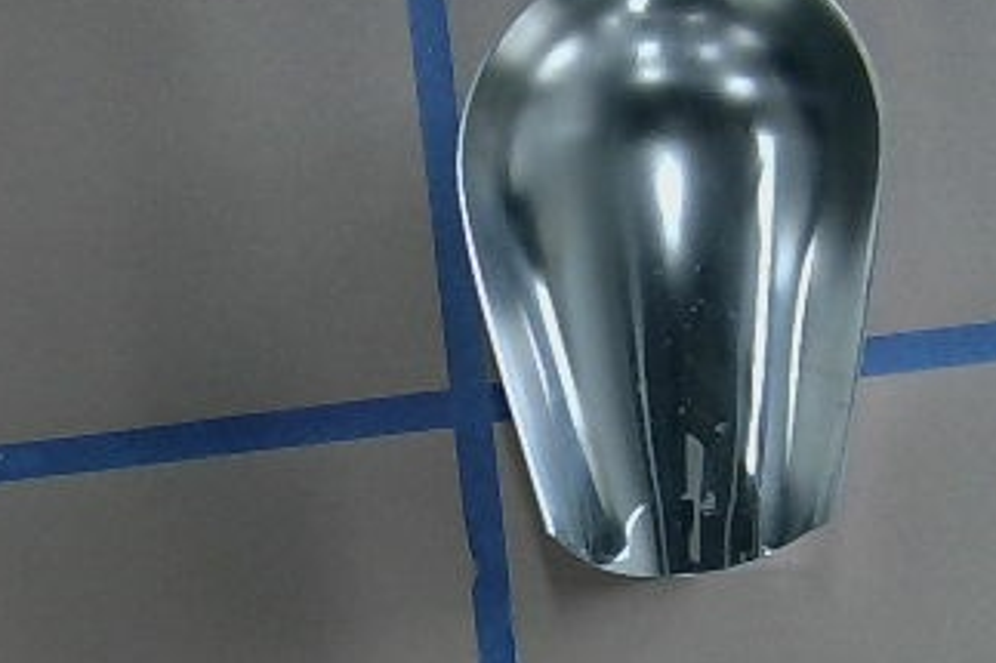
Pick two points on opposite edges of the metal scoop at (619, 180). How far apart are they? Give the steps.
Real span ≈ 9.5 cm
Opposite edges: (457, 180), (877, 180)
Apparent span = 877 − 457 = 420 px
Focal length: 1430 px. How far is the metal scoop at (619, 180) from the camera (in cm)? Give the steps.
Depth = focal length × real span ÷ apparent span = 1430 × 9.5 ÷ 420 = 32.3 cm
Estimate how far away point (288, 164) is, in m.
0.38
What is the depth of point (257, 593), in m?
0.38
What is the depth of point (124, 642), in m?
0.38
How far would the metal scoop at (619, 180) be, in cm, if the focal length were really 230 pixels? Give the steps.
Depth = focal length × real span ÷ apparent span = 230 × 9.5 ÷ 420 = 5.2 cm
